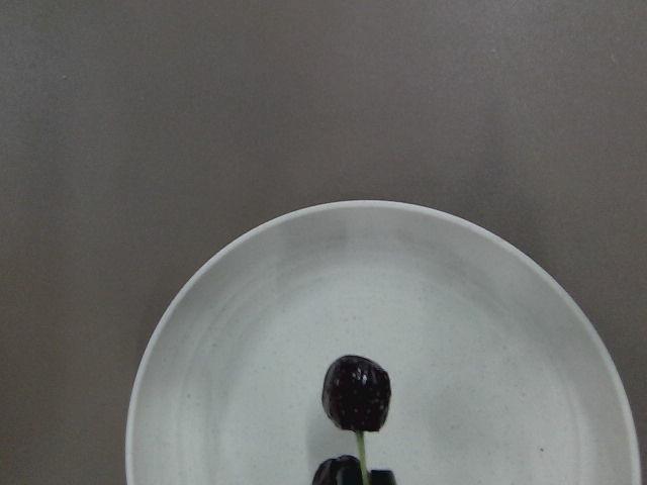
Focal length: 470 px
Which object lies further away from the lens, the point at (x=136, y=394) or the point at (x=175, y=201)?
point at (x=175, y=201)
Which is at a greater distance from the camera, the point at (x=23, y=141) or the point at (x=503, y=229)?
point at (x=23, y=141)
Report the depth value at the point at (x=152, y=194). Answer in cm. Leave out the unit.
23.9
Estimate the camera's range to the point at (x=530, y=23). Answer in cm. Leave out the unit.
21.8
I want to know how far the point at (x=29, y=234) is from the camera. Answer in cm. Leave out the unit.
24.8
